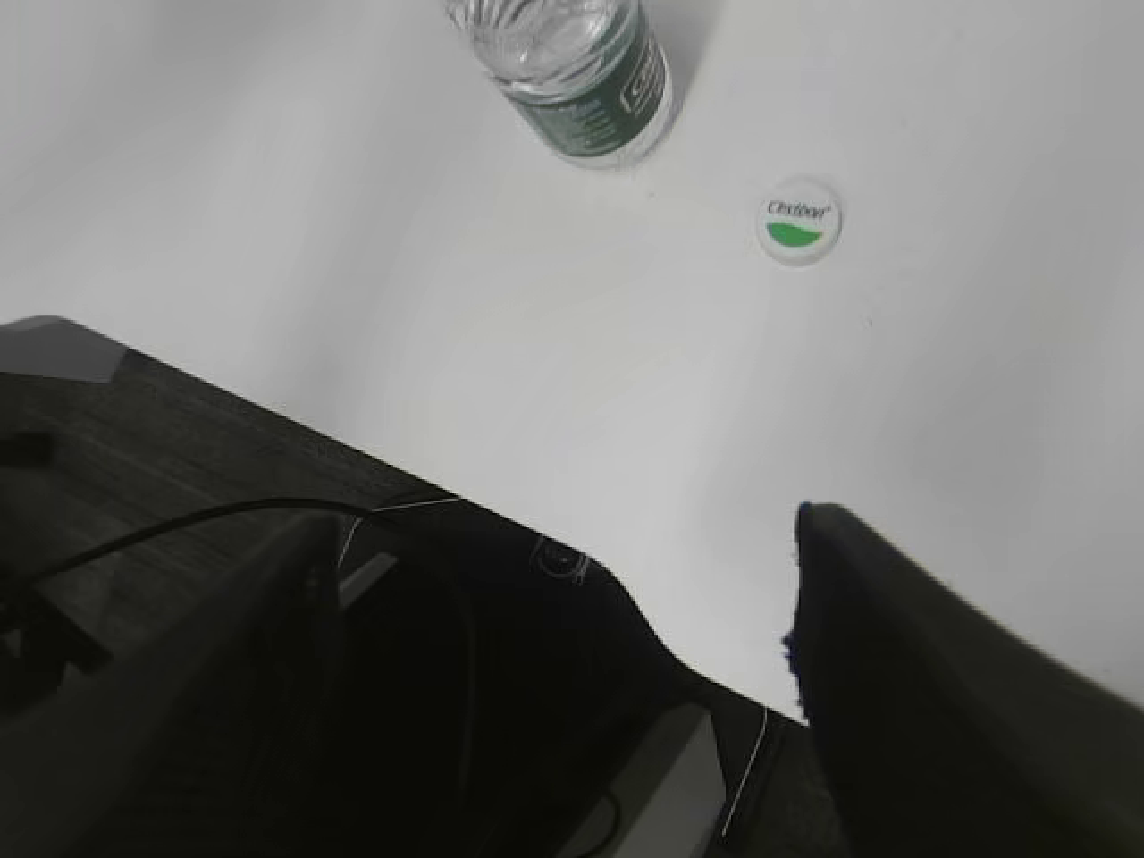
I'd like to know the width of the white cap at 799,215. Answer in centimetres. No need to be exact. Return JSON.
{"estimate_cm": 3}
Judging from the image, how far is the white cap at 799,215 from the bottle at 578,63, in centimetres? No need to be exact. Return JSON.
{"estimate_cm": 11}
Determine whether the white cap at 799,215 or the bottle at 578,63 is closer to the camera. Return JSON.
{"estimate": "bottle"}
